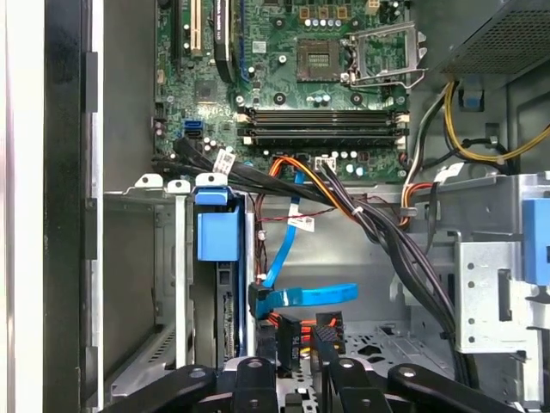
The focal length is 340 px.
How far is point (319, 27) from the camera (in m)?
0.333
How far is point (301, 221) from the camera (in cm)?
28.5
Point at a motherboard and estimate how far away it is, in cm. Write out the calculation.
Pixel: (264, 79)
Edge pixels: (156, 84), (407, 91)
Size in the image = sqrt((407 - 156)^2 + (91 - 84)^2) = 251 px
Real size ≈ 24.4 cm
Depth = focal length * real size / size in the image = 340 * 24.4 / 251 = 33.1 cm
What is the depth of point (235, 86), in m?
0.330
